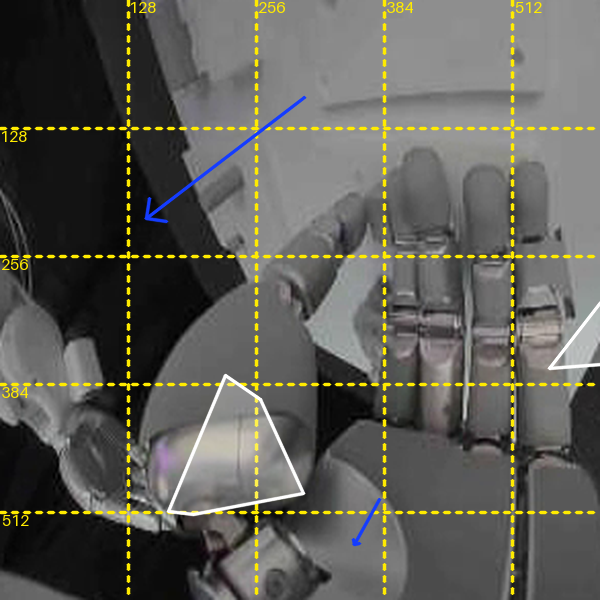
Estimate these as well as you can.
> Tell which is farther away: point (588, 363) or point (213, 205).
point (213, 205)
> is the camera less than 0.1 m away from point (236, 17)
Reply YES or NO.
NO
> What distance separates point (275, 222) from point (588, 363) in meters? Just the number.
0.229
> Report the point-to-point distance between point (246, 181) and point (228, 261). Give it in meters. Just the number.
0.198
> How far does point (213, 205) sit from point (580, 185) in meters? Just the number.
0.218
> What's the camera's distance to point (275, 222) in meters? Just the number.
0.218
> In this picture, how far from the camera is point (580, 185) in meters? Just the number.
0.066
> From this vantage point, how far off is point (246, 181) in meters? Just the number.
0.211
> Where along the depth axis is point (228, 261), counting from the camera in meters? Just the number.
0.397
